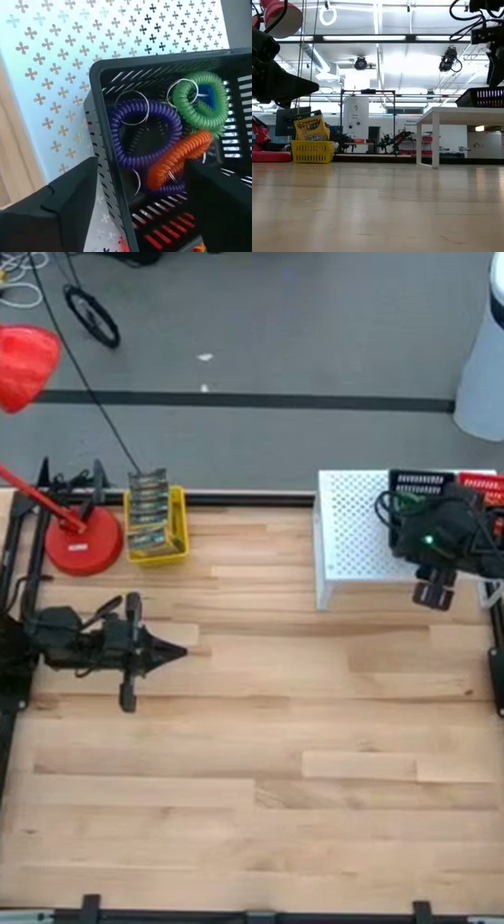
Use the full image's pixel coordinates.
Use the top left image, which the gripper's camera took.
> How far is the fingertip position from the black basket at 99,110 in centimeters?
3.5 cm.
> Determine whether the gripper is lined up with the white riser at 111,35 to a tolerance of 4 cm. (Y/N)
N.
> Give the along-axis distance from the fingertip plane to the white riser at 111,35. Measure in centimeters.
8.3 cm.
